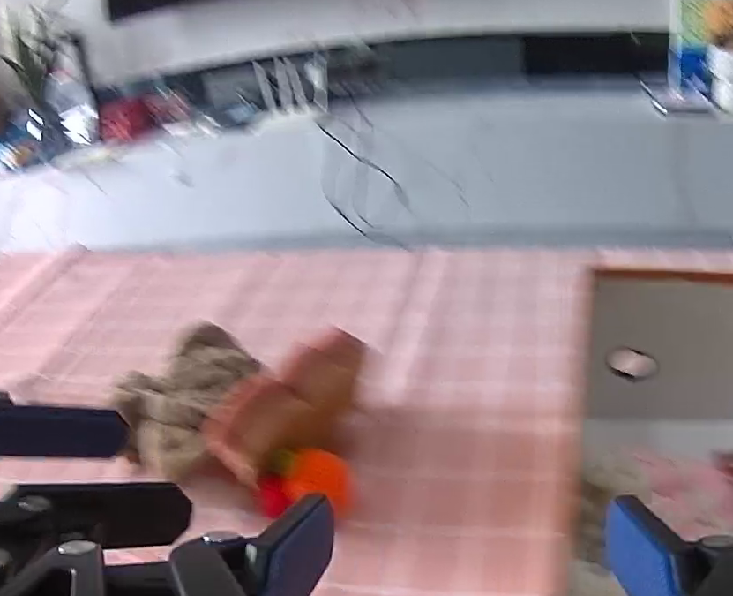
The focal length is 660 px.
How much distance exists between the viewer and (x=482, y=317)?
1.830 feet

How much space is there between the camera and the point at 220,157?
70.03 inches

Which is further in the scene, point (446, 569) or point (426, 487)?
point (426, 487)

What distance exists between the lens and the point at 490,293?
23.33 inches

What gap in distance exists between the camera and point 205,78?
195.9cm

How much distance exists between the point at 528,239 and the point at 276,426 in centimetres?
133.0

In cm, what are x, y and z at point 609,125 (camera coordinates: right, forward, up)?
(56.1, 145.9, 41.8)

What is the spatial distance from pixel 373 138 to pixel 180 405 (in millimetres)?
1310

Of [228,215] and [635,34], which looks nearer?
[635,34]

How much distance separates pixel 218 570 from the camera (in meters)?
0.093

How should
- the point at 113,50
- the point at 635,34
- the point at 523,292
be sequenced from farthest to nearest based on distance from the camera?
the point at 113,50
the point at 635,34
the point at 523,292

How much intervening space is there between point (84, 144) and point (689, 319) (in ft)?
7.030

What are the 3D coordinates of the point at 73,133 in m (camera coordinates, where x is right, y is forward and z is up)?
(-1.027, 2.089, 0.573)

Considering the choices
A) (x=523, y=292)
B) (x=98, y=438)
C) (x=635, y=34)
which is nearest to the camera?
(x=98, y=438)

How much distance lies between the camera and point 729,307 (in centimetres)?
35.0

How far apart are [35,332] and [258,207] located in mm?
1179

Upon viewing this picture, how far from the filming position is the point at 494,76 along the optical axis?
1.732 m

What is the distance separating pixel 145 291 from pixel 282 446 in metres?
0.406

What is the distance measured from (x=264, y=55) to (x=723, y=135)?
1294 millimetres

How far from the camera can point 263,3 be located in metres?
1.791

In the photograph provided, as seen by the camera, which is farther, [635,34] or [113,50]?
[113,50]

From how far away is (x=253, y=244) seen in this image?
185.5cm

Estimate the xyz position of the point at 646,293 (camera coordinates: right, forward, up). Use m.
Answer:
(0.163, 0.364, 0.004)
